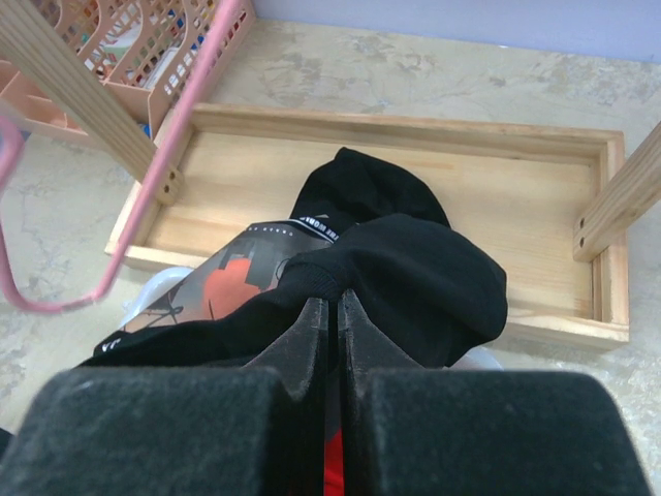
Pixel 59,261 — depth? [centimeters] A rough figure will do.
about 56 cm
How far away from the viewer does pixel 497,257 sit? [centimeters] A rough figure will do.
about 45 cm
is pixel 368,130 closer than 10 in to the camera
no
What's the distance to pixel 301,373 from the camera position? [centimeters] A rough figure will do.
about 7 cm
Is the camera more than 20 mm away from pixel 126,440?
yes
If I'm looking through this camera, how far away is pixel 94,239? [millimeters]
about 561 mm
